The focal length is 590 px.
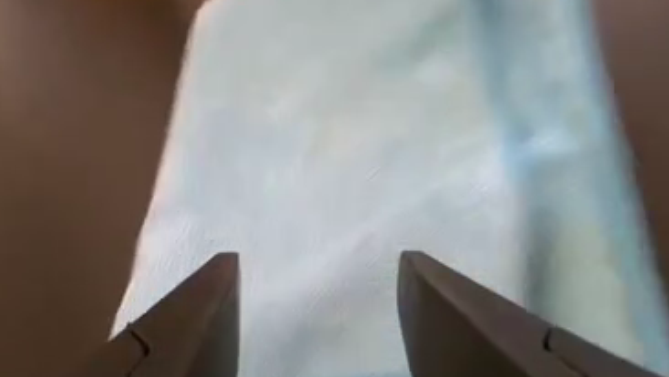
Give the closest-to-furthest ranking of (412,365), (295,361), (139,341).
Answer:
(139,341), (412,365), (295,361)

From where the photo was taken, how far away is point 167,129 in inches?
10.08

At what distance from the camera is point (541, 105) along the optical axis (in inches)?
8.59

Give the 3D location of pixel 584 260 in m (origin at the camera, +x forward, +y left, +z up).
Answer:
(0.182, -0.072, -0.021)

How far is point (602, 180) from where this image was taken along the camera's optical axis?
0.645 ft

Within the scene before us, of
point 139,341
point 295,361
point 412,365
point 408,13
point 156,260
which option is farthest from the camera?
point 408,13

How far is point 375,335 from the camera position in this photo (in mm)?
177

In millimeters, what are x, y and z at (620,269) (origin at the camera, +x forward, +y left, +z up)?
(178, -81, -23)

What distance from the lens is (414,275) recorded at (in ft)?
0.324

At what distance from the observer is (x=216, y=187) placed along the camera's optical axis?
229 millimetres

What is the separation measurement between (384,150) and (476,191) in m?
0.038

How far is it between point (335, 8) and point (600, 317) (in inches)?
6.74

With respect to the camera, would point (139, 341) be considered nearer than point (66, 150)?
Yes

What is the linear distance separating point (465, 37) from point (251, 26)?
102 millimetres

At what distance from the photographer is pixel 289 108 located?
0.800ft

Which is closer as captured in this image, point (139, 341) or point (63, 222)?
point (139, 341)

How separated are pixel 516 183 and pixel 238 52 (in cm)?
14.2

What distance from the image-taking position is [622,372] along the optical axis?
0.068 m

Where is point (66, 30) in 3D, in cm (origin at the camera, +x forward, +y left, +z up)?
(32.4, 15.4, 9.1)

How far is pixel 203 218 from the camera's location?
0.222 m

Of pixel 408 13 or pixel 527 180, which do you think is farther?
pixel 408 13

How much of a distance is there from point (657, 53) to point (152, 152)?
0.198m

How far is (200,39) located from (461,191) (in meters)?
0.156
